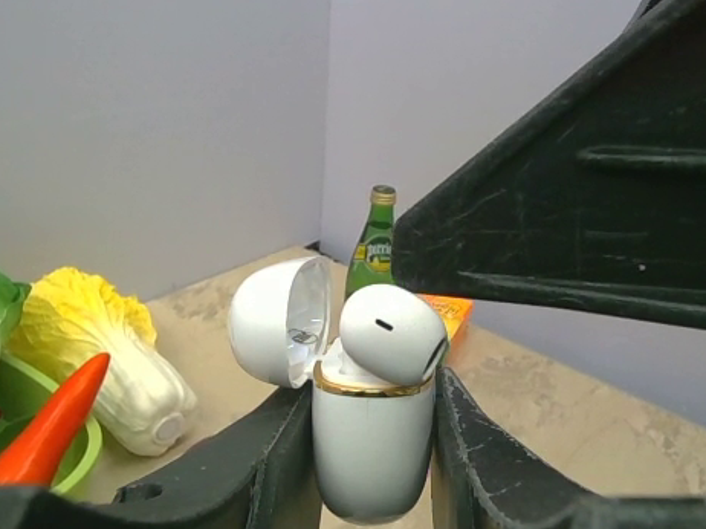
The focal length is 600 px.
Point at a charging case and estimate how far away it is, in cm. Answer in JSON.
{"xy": [373, 424], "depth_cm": 9.9}
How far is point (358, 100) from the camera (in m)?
0.845
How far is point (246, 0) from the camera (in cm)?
70.5
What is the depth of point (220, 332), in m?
0.701
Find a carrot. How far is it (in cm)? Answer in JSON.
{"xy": [32, 457], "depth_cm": 39.9}
